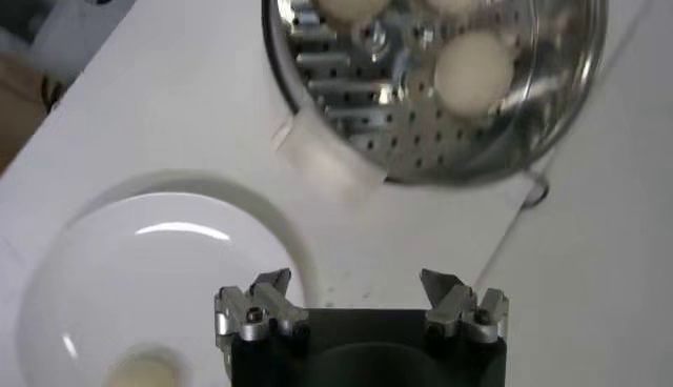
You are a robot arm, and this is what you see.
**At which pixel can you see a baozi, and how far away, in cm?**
(x=475, y=73), 31 cm

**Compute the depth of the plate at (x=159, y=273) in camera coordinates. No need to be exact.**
Roughly 42 cm.

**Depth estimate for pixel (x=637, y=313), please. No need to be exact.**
Roughly 64 cm.

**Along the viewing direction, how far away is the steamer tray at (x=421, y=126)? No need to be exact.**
Roughly 34 cm.

